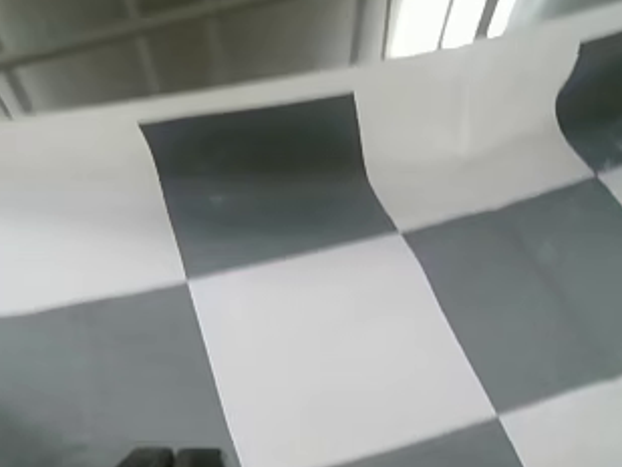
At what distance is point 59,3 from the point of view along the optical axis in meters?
2.06

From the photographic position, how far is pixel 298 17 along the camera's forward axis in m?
2.28

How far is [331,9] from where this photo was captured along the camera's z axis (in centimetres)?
227.4

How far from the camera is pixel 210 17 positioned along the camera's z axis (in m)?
2.21

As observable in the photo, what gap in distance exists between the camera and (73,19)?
2118 millimetres
